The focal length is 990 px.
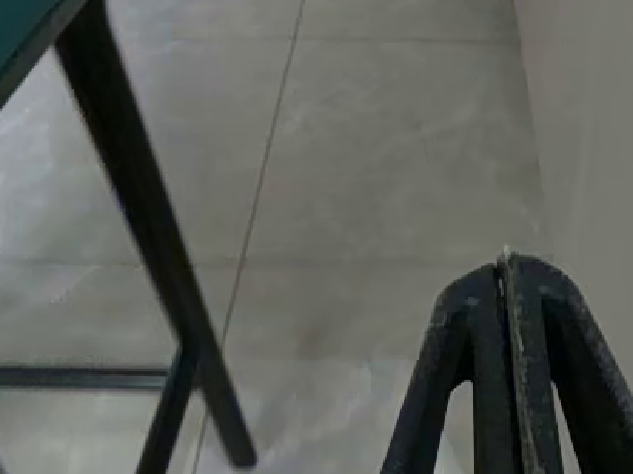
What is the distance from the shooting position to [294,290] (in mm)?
1143

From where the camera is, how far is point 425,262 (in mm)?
1161

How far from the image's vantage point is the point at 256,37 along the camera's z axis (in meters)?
1.652

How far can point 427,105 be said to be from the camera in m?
1.447

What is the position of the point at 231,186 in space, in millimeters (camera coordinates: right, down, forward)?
(-105, -63, 1317)

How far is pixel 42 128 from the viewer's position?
146.6 cm

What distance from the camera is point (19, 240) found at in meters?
1.252

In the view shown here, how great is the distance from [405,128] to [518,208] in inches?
9.60

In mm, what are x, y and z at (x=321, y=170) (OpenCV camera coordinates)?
(10, -87, 1335)

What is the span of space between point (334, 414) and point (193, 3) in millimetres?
1001

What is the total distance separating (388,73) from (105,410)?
743 mm

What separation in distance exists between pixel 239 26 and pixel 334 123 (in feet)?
1.153

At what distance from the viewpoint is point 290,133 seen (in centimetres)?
142.0

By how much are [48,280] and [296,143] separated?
0.395 m

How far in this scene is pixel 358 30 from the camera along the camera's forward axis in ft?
5.404

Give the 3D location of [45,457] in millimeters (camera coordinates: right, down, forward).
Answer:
(-256, 212, 962)

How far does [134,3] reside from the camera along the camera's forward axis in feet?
5.838
